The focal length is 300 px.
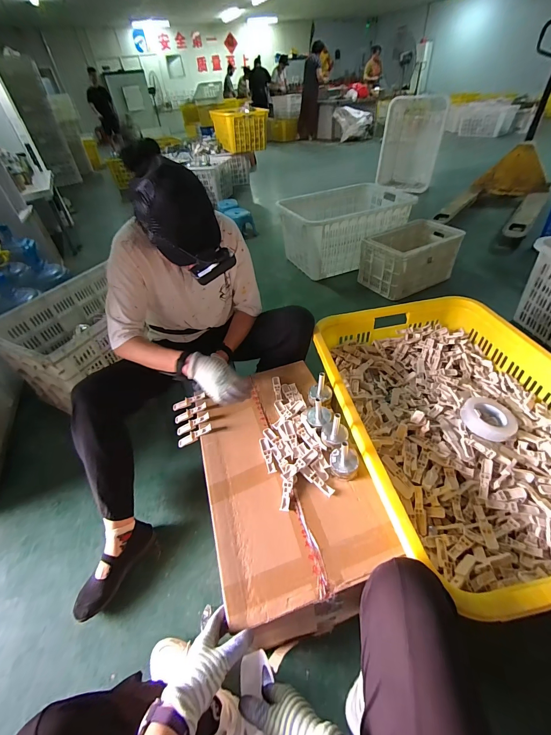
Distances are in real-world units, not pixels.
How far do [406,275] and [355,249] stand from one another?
16.59 inches

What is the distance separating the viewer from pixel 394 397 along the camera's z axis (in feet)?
3.01

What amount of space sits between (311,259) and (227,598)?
1.79m

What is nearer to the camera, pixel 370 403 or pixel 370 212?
pixel 370 403

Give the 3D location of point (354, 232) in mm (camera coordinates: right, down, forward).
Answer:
(494, -842, 1892)

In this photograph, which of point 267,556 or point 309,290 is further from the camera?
point 309,290

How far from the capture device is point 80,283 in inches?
56.60

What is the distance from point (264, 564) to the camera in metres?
0.58

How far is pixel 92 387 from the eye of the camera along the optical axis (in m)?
0.83

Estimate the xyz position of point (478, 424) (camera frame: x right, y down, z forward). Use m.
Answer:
(0.520, 0.145, 0.776)

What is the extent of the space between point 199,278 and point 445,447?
0.72 m

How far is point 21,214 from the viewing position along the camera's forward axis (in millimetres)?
1881

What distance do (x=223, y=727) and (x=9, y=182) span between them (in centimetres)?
266.8

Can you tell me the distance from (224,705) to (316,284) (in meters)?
1.98

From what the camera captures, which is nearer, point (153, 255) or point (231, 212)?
point (153, 255)

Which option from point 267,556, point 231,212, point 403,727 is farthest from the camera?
point 231,212

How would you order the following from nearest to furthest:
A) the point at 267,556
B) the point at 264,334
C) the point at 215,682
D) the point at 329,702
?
1. the point at 215,682
2. the point at 267,556
3. the point at 329,702
4. the point at 264,334

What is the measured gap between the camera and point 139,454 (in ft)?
3.90

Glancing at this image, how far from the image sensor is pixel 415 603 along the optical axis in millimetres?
405

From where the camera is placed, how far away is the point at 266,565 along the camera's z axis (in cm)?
57.8

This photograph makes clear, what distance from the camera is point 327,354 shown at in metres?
0.91

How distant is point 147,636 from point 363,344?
3.477 ft

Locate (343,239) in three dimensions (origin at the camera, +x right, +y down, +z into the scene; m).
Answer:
(0.430, -0.801, 1.906)
